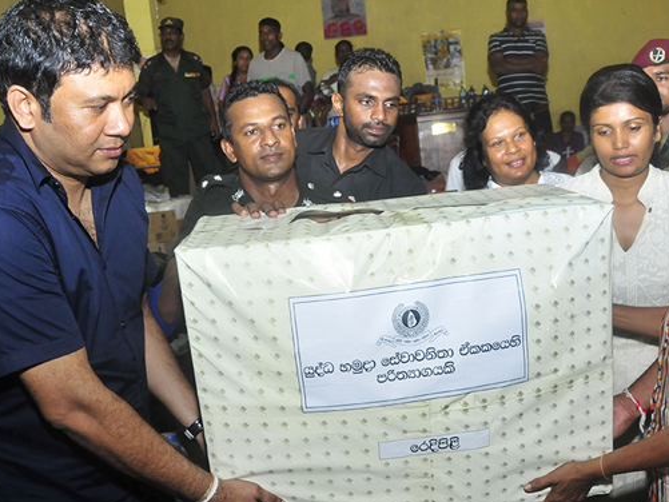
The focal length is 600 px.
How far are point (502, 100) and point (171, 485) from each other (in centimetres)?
173

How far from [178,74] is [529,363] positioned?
19.5 ft

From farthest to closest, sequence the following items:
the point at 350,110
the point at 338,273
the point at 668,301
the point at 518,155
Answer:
1. the point at 350,110
2. the point at 518,155
3. the point at 668,301
4. the point at 338,273

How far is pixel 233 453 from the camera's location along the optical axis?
121 cm

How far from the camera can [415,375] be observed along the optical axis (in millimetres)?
1135

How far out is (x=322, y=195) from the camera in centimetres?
218

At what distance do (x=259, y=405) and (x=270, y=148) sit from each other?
1103 millimetres

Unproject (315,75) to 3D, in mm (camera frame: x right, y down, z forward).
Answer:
(-228, -2209, 7589)

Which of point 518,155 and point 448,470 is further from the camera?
point 518,155

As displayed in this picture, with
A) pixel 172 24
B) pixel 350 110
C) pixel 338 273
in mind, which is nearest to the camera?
pixel 338 273

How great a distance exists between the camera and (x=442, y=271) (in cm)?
111

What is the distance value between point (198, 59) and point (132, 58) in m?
5.78

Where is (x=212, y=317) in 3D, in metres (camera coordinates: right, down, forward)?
(-0.23, 0.12, 1.14)

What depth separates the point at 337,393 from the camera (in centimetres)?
114

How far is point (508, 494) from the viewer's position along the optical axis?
47.6 inches

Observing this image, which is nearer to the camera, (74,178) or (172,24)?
(74,178)

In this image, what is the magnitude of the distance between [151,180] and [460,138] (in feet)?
11.1

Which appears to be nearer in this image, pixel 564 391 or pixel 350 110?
pixel 564 391

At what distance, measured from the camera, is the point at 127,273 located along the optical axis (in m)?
1.36

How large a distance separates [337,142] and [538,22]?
6787 mm

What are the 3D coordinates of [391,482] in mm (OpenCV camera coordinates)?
(117, 469, 1204)

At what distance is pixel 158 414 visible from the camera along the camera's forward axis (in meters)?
2.55

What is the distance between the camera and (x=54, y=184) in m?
1.19
